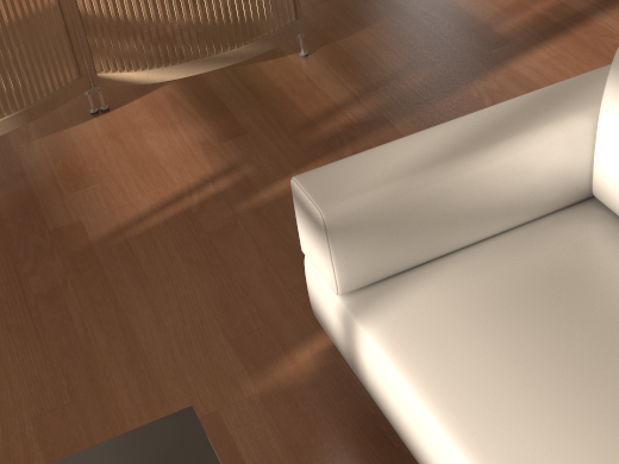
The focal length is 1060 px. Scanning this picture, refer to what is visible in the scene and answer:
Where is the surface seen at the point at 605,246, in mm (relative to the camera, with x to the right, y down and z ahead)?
(597, 30, 2118)

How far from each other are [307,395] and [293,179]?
58 centimetres

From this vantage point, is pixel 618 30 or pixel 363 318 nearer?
pixel 363 318

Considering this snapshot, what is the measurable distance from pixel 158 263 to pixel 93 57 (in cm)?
92

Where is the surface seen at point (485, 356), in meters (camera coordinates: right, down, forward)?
(0.32, 0.23, 1.92)

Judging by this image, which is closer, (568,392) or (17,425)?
(568,392)

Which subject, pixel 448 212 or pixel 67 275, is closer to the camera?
pixel 448 212

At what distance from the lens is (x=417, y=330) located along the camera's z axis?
201cm

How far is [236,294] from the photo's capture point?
9.06 ft

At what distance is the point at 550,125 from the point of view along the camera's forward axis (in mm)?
2169

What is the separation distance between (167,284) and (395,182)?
3.16ft

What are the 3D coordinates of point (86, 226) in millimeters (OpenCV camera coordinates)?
(-649, -16, 3088)

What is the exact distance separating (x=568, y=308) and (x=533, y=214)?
0.98ft

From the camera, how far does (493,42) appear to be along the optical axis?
12.0 ft

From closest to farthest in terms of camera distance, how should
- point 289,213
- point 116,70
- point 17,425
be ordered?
point 17,425
point 289,213
point 116,70

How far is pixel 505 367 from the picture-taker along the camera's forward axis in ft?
6.20

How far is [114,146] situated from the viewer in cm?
342

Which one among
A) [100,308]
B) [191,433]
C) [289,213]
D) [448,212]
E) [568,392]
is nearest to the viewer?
[568,392]

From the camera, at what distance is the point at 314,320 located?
8.68 feet

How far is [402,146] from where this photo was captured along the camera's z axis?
2.17 meters

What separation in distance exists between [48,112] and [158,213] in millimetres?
633

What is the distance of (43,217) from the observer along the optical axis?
316 centimetres

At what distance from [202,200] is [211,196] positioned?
3 centimetres
